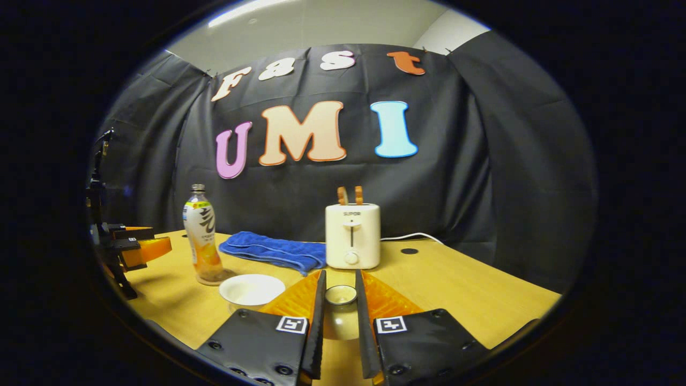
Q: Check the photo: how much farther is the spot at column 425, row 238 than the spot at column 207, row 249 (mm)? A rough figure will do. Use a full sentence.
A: The range offset of the spot at column 425, row 238 beyond the spot at column 207, row 249 is 399 millimeters.
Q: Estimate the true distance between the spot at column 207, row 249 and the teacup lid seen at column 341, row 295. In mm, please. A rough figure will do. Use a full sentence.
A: The 3D distance between the spot at column 207, row 249 and the teacup lid seen at column 341, row 295 comes to 283 millimeters.
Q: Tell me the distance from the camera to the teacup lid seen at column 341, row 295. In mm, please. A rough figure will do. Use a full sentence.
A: The camera sees the teacup lid seen at column 341, row 295 at a depth of 109 millimeters.
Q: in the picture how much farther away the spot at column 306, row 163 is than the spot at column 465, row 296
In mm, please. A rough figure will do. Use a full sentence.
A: The difference in camera distance, the spot at column 306, row 163 minus the spot at column 465, row 296, is 527 millimeters.
